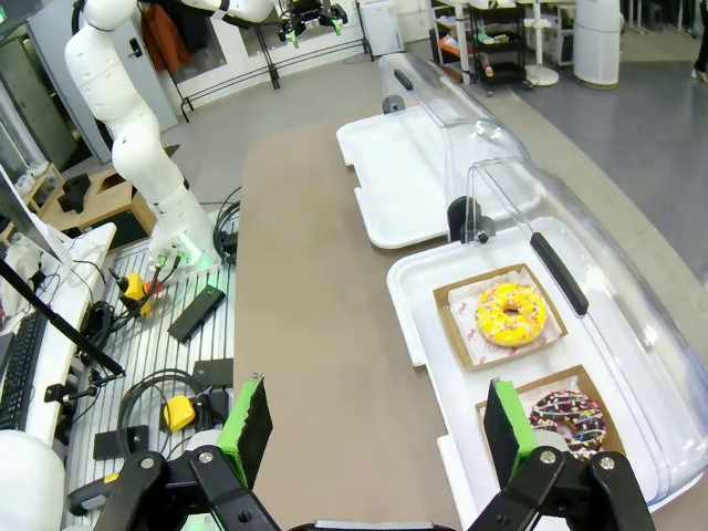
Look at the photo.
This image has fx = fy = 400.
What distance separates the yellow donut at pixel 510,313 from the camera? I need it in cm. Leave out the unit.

48.8

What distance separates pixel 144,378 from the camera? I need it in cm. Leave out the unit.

73.2

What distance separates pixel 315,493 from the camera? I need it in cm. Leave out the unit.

42.4

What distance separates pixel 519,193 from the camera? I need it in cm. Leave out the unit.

41.1

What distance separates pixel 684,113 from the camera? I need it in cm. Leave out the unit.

220.9

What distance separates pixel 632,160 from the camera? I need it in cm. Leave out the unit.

197.7

